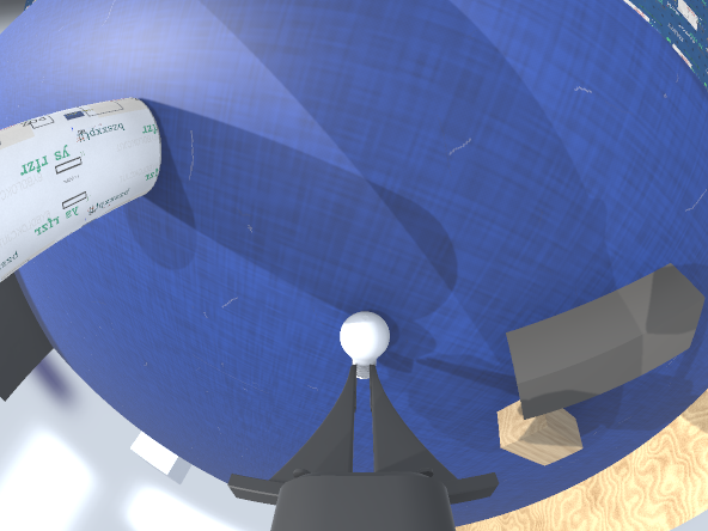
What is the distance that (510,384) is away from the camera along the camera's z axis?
0.541ft

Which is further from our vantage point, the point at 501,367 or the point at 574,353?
the point at 501,367

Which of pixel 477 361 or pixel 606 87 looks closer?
pixel 606 87

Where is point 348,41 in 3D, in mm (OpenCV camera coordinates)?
(-2, -90, 90)

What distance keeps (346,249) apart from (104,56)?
0.724 ft

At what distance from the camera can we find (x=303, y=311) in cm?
16.8

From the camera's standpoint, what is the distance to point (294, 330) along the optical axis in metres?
0.179

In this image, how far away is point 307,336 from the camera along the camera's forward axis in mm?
179

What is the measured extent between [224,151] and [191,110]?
0.032m

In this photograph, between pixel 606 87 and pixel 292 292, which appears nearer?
pixel 606 87

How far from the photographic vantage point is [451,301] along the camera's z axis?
142 mm

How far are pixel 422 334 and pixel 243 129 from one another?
14.4cm

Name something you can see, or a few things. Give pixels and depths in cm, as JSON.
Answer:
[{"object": "bulb", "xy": [364, 340], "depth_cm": 13.6}, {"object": "block", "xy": [604, 341], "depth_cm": 9.8}, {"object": "can", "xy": [72, 182], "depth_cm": 7.8}]

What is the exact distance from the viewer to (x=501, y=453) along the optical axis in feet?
0.723

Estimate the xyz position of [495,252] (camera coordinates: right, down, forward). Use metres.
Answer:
(0.067, -0.006, 0.123)

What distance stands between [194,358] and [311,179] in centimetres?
22.1

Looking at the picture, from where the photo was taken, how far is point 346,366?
0.611ft

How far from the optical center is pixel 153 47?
10.0cm
